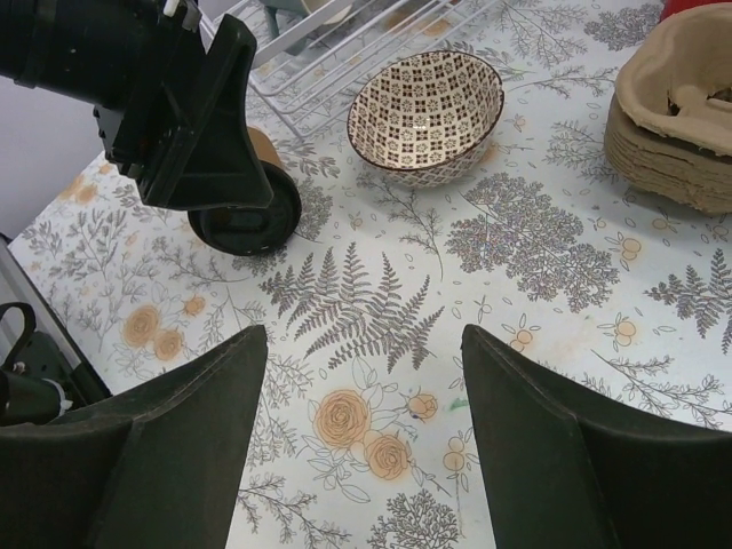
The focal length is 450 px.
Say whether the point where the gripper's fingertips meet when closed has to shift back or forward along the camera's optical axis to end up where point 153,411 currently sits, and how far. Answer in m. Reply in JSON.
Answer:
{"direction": "back", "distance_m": 0.071}

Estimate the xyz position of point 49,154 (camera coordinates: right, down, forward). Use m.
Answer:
(-0.394, -0.155, 0.552)

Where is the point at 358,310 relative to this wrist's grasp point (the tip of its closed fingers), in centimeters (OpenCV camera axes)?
(-0.5, 0.4, 19.3)

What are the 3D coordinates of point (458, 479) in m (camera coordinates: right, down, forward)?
(0.055, 0.121, 0.271)

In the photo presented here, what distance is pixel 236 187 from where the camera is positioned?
10.51 inches

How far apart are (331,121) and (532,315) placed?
0.27 metres

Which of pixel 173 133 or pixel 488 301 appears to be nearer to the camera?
pixel 173 133

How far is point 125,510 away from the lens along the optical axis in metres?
0.07

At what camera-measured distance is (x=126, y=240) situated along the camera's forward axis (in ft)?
1.52

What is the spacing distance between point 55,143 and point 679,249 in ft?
2.17

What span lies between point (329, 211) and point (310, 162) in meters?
0.07

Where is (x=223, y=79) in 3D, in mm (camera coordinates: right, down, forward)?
(-65, -91, 203)

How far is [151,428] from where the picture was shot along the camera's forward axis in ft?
0.24

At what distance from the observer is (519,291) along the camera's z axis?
0.31 meters

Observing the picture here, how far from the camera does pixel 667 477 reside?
4.9 centimetres

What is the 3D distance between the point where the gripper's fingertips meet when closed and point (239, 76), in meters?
0.14

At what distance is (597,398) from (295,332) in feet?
0.93

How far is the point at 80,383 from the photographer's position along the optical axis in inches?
15.72

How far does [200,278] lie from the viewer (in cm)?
40.6

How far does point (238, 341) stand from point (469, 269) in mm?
233

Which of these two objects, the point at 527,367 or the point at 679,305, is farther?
the point at 679,305

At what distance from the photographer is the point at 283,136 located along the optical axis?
1.502ft

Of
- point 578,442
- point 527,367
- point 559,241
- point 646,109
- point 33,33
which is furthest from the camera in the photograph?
point 559,241

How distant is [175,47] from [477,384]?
19.2cm

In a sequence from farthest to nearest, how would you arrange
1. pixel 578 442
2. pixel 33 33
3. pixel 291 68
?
pixel 291 68, pixel 33 33, pixel 578 442

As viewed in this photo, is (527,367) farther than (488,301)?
No

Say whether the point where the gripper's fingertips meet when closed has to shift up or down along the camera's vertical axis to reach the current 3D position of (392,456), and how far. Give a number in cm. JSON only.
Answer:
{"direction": "down", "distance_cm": 9.5}
